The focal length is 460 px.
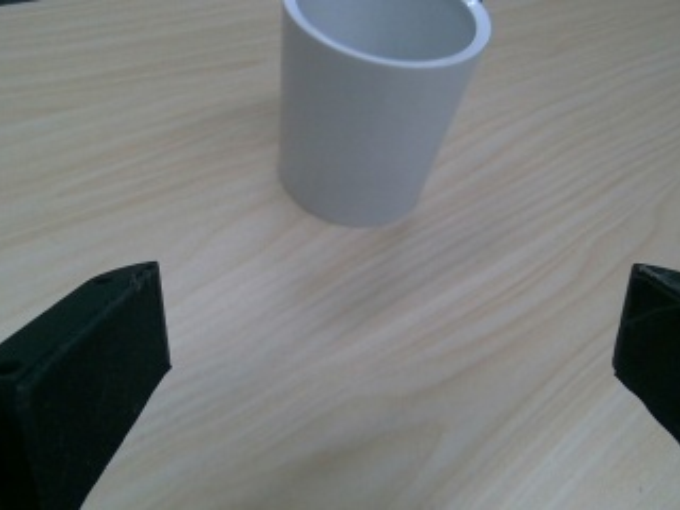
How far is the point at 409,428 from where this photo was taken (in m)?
0.19

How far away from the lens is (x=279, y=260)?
224 millimetres

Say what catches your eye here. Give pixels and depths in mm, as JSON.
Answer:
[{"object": "cup", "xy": [381, 109], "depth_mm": 188}]

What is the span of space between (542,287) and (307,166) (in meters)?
0.14

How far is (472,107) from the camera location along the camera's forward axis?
0.31 m

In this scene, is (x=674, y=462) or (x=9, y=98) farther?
(x=9, y=98)

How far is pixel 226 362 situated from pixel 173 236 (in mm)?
70

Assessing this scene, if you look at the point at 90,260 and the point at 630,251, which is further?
the point at 630,251

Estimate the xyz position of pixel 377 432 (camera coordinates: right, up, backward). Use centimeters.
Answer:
(1.5, -7.1, -18.5)

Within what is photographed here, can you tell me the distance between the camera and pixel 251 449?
6.90 inches

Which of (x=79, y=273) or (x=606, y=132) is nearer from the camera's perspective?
(x=79, y=273)

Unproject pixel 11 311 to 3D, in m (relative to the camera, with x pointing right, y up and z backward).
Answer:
(-0.137, -0.023, -0.193)

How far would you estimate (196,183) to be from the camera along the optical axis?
0.800 ft

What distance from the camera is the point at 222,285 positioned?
212mm

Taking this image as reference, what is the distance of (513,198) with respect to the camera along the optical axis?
0.27m

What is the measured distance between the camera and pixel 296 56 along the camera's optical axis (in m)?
0.19

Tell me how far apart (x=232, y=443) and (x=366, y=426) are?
52 millimetres

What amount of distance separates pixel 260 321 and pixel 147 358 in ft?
0.41
